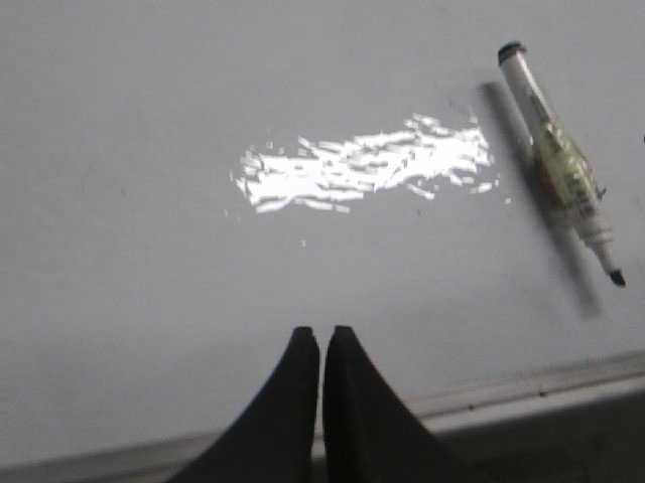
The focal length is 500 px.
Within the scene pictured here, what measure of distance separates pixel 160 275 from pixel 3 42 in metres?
0.144

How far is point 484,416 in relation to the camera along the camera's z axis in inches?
8.21

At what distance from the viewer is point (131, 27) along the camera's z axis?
0.849 feet

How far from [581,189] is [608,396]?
9.1 cm

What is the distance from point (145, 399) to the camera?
0.198 metres

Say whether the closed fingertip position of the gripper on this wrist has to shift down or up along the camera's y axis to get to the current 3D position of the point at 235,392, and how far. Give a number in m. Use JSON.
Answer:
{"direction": "down", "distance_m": 0.037}

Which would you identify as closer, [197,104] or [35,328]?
[35,328]

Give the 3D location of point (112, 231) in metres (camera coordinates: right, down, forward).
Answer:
(-0.093, 0.005, 0.221)

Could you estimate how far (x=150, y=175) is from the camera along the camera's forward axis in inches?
9.14

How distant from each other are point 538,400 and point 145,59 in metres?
0.244

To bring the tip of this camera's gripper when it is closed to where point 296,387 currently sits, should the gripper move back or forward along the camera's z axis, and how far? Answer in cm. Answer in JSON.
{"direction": "back", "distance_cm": 3.2}

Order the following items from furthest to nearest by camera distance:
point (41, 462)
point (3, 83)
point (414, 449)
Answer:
1. point (3, 83)
2. point (41, 462)
3. point (414, 449)

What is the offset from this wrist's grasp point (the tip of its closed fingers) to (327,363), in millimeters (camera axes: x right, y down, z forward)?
(1, -5, -19)

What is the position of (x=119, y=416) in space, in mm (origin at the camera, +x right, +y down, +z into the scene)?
(-79, 76, 195)

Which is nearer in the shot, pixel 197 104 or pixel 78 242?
pixel 78 242

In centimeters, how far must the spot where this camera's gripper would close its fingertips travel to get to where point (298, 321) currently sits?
10.2

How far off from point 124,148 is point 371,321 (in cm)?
14.0

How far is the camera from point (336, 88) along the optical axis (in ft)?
0.859

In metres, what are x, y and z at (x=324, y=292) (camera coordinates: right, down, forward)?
(0.000, 0.032, 0.223)

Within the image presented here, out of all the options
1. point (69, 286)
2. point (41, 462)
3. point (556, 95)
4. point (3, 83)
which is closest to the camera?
point (41, 462)

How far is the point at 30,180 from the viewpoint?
224 mm

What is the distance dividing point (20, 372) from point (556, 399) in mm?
219

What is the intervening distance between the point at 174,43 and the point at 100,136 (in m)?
0.063

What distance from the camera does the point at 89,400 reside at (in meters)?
0.196

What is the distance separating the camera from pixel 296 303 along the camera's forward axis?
22.0cm

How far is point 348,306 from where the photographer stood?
22.2 centimetres

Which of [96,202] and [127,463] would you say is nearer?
[127,463]
